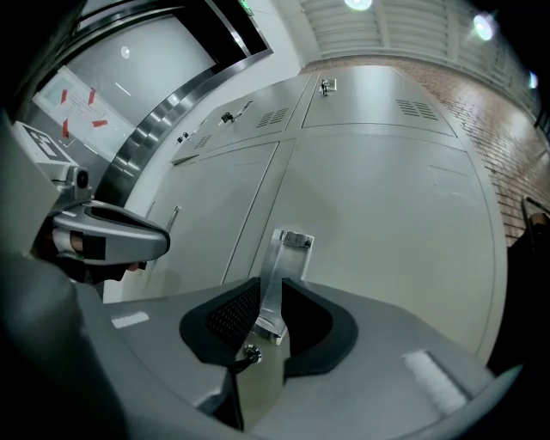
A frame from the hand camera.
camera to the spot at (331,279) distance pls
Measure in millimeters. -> 99
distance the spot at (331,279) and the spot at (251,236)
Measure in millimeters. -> 97
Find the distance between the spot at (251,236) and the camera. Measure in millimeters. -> 153
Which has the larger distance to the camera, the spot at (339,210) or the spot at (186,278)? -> spot at (186,278)
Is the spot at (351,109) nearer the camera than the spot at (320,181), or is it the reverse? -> spot at (320,181)
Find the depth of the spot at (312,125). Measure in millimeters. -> 192
